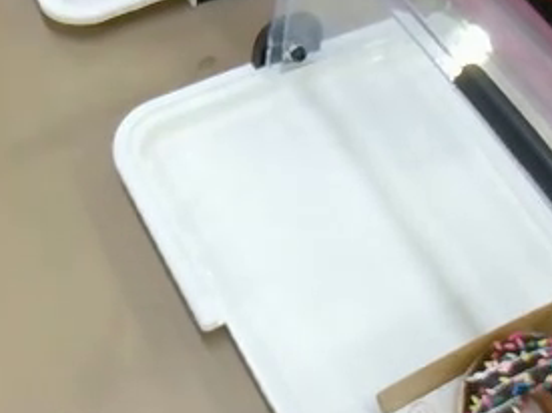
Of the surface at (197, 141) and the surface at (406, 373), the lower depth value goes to the surface at (406, 373).
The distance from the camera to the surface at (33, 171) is 0.522 m.
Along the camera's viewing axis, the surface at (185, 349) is 0.457 m out.
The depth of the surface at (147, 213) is 0.478 m.
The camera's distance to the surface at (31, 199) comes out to 0.510 m.
